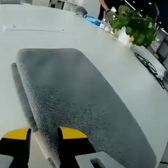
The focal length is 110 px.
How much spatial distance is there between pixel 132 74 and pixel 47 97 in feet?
1.210

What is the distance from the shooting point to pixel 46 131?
11.6 centimetres

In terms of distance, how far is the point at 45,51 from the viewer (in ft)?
0.684

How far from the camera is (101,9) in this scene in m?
1.420

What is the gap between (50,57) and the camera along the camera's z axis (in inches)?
8.00

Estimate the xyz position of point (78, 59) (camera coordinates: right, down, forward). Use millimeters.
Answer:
(-13, -56, 250)

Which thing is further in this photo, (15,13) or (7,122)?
(15,13)

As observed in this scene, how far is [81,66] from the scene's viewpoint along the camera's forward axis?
237mm

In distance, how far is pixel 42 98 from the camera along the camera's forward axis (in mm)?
142

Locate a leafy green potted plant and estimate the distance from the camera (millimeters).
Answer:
[134, 25], 609 millimeters

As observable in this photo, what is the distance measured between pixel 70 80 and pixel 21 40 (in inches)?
7.85

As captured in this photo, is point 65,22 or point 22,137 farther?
point 65,22

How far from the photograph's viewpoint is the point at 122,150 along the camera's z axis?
0.150 meters

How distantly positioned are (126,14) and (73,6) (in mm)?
2818

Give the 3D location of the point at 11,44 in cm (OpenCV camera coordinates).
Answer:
(-18.4, -10.5, 22.6)

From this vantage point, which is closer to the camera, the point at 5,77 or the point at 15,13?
the point at 5,77

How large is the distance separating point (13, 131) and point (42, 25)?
443mm

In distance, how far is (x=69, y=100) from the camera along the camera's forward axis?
16.4cm
